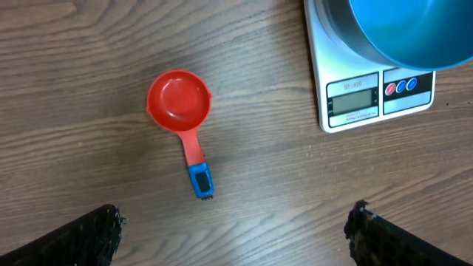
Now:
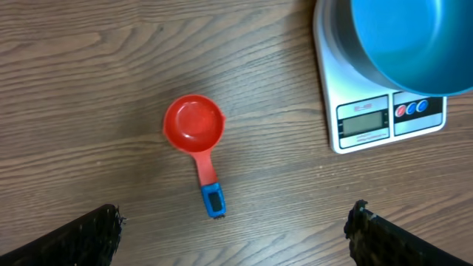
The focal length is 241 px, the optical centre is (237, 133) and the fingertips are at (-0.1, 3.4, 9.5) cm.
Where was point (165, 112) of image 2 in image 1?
[148, 90]
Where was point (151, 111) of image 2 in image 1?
[134, 89]
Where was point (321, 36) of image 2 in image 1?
[312, 10]
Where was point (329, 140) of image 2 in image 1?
[319, 119]
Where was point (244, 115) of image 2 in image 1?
[232, 93]
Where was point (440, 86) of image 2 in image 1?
[433, 59]
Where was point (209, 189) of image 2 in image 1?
[196, 169]
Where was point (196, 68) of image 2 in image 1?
[181, 43]
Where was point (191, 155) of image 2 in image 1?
[177, 135]
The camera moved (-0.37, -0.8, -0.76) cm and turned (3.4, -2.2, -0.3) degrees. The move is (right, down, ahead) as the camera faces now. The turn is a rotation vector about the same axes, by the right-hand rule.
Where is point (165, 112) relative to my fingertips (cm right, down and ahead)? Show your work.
Same point in image 1: (148, 90)
Lens distortion: small
Without the rotation = (148, 90) rotated by (-3.4, 2.2, 0.3) degrees = (159, 105)
Disparity in y = 105 - 112 = -7 px, too small to triangulate
Depth ≈ 28.3 cm
Right of the camera = (x - centre x) * depth / focal length = (165 - 237) * 28.3 / 241 = -8.5 cm
Down from the camera = (y - centre y) * depth / focal length = (112 - 133) * 28.3 / 241 = -2.5 cm
Offset = (right, down, depth) - fingertips = (-8.5, -2.5, 28.3) - (-0.1, 3.4, 9.5) = (-8.4, -5.9, 18.8) cm
Between the fingers? no
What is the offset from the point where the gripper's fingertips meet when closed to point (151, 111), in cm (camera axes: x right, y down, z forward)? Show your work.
Same point in image 1: (134, 89)
Lens distortion: small
Without the rotation = (134, 89) rotated by (-3.4, 2.2, 0.3) degrees = (146, 104)
Disparity in y = 104 - 111 = -7 px, too small to triangulate
Depth ≈ 28.1 cm
Right of the camera = (x - centre x) * depth / focal length = (151 - 237) * 28.1 / 241 = -10.0 cm
Down from the camera = (y - centre y) * depth / focal length = (111 - 133) * 28.1 / 241 = -2.6 cm
Offset = (right, down, depth) - fingertips = (-10.0, -2.6, 28.1) - (-0.1, 3.4, 9.5) = (-9.9, -6.0, 18.6) cm
Between the fingers? no
